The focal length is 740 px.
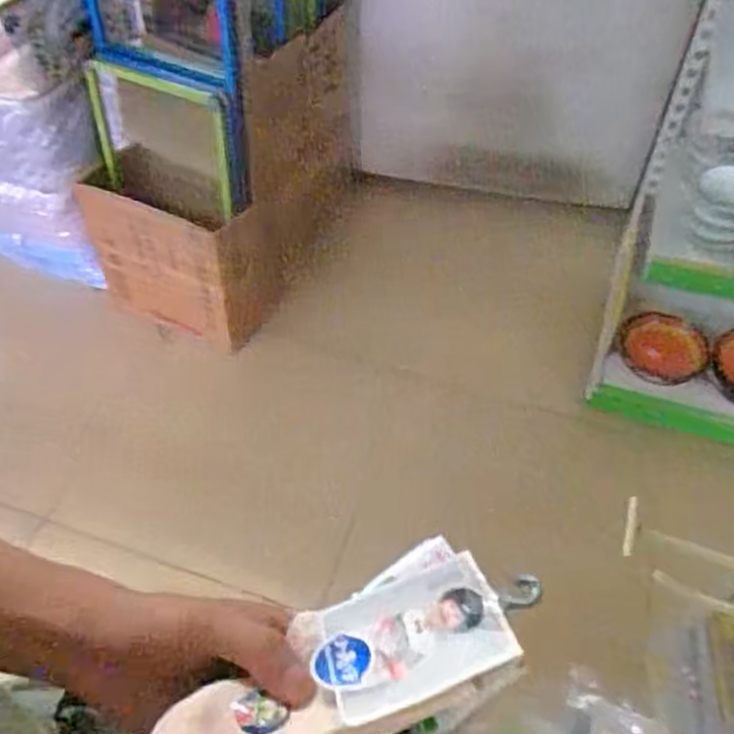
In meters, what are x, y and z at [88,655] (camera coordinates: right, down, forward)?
(-0.136, 0.140, 0.372)

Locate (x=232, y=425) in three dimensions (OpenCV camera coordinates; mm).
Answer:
(-354, 151, 1958)

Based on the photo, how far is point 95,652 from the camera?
14.65 inches

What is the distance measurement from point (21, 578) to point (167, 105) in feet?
4.416

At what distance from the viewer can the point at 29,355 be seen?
2.058 meters

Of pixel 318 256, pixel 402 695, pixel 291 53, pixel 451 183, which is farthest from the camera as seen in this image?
pixel 451 183

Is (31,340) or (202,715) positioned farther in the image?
(31,340)

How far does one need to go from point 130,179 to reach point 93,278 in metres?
0.284

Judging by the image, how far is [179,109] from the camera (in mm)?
1529

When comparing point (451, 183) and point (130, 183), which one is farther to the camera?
point (451, 183)

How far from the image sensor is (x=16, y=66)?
1378 mm

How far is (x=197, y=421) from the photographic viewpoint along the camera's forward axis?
77.23 inches

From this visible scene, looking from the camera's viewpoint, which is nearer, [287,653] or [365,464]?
[287,653]

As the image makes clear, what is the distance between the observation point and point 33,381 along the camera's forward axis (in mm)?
2054

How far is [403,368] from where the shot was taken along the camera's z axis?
6.000 feet

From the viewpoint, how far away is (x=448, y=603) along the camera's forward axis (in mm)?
338

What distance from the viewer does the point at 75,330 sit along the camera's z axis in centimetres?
200.5

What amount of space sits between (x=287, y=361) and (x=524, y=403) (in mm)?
611

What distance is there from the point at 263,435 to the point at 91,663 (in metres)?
1.586

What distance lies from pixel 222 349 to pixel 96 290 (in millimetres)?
384

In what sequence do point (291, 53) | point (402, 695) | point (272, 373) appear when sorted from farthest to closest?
point (272, 373), point (291, 53), point (402, 695)

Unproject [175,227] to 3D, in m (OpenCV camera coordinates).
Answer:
(-0.395, -0.290, 1.513)

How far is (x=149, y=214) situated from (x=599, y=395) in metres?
1.034
